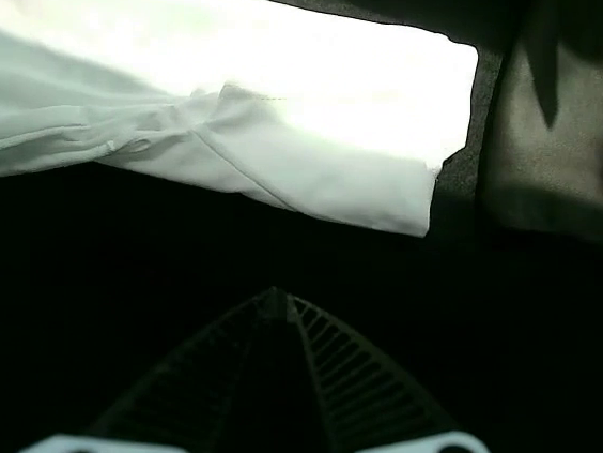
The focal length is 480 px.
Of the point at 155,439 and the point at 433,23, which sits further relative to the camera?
the point at 433,23

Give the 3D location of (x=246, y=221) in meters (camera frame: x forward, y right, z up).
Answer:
(0.279, -0.032, 0.003)

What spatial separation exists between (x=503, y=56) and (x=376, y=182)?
4.28 inches

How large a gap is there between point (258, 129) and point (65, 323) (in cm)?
15.4

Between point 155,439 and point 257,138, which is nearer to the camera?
point 155,439

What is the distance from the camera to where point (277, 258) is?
28.0 centimetres

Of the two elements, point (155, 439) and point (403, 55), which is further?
point (403, 55)

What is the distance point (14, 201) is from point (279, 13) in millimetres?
183

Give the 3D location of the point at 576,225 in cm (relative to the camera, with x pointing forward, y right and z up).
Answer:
(26.2, 15.1, 0.1)

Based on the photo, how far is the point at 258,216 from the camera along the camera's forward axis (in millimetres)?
280

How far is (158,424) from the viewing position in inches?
3.29

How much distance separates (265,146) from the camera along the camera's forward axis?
10.90 inches

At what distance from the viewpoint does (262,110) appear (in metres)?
0.279

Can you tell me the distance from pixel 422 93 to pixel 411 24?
41mm

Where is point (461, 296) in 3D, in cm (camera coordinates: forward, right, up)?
(28.6, 9.6, -4.2)

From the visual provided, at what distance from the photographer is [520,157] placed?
263 millimetres

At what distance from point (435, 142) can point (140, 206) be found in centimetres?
17.4

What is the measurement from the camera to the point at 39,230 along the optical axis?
27.5 cm

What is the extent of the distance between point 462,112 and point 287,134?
104 millimetres

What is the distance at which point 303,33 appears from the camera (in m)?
0.281

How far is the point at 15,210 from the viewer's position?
0.901 ft
